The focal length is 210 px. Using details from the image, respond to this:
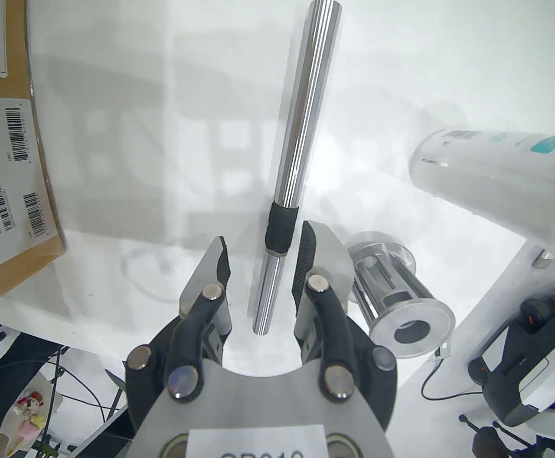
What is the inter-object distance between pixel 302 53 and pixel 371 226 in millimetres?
119

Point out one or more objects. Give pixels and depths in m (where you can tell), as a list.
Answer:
- shiny metal rod (303, 108): 0.117 m
- white bottle (478, 181): 0.085 m
- clear flanged spool (393, 299)

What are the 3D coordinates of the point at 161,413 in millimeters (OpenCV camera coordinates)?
(-29, 48, 52)

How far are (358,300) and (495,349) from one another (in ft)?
4.792

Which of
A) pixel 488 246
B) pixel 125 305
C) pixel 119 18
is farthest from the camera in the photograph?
pixel 125 305

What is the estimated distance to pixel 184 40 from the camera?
11.1cm

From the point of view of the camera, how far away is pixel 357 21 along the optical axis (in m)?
0.102

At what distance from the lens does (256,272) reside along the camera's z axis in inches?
7.07

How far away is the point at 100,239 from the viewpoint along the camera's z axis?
0.567 feet

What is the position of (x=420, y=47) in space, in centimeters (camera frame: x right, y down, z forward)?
(8.2, -10.1, 10.5)

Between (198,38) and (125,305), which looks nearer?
(198,38)

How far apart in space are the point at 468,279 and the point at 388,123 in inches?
5.95

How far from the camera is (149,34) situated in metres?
0.110

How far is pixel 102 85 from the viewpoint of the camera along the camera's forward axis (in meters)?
0.123

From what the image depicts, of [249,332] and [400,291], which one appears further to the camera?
[249,332]

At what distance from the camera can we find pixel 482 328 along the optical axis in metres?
0.940

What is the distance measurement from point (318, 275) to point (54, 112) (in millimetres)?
200

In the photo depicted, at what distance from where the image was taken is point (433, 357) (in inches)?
36.01
